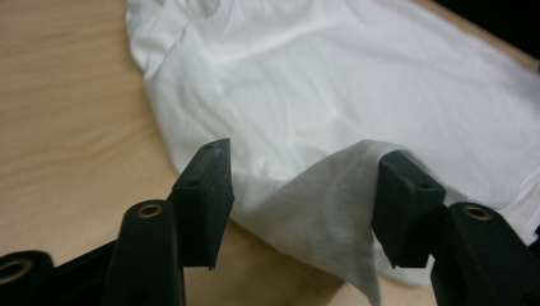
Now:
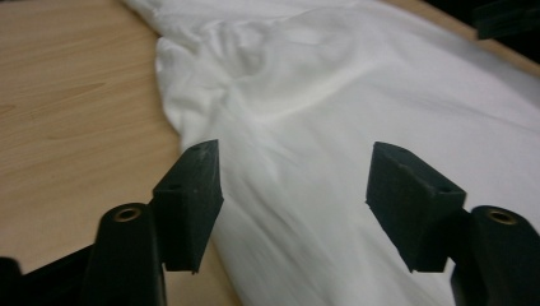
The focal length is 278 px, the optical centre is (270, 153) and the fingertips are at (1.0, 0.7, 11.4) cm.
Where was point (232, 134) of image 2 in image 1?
[191, 70]
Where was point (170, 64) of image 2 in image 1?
[137, 11]
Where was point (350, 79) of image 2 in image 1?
[303, 30]
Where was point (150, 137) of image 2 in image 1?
[118, 77]
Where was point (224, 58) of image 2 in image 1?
[187, 6]
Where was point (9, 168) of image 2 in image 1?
out of view
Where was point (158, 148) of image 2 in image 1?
[125, 85]
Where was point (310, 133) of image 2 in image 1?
[261, 71]
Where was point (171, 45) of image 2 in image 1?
out of view
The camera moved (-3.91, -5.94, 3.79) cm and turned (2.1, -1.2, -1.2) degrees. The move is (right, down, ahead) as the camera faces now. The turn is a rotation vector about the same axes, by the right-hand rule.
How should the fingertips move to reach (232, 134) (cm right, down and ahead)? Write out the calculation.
Match in image 1: (191, 70)
Lens distortion: small
Without the rotation = (191, 70) rotated by (-2.1, 1.2, 1.2) degrees = (200, 80)
Shift in y = 80 - 134 = -54 px
Pixels from centre = 80 - 153 = -73 px
Depth = (focal length · move down - pixels from centre · move ahead) / shift = (278 · (-5.94) - (-73) · 3.79) / (-54) = (-1651.32 - (-276.67)) / (-54) = -1374.65 / (-54) = 25.5 cm
Right of the camera = (x - centre x) · depth / focal length = (232 - 270) · 25.5 / 278 = -3.5 cm
Down from the camera = (y - centre y) · depth / focal length = (134 - 153) · 25.5 / 278 = -1.7 cm
Offset = (right, down, depth) - fingertips = (-3.5, -1.7, 25.5) - (1.0, 0.7, 11.4) = (-4.5, -2.4, 14.1) cm
If I closed now, would that point be between the fingertips? no
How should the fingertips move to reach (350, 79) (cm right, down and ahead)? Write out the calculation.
Match in image 1: (303, 30)
Lens distortion: small
Without the rotation = (303, 30) rotated by (-2.1, 1.2, 1.2) degrees = (311, 42)
Shift in x = 311 - 350 = -39 px
Pixels from centre = 311 - 270 = 41 px
Depth = (focal length · move right - pixels from centre · move ahead) / shift = (278 · (-3.91) - 41 · 3.79) / (-39) = (-1086.98 - 155.39) / (-39) = -1242.37 / (-39) = 31.9 cm
Right of the camera ≈ 9.3 cm
Down from the camera ≈ -8.5 cm
Offset = (right, down, depth) - fingertips = (9.3, -8.5, 31.9) - (1.0, 0.7, 11.4) = (8.3, -9.2, 20.5) cm
If I closed now, would that point be between the fingertips? no
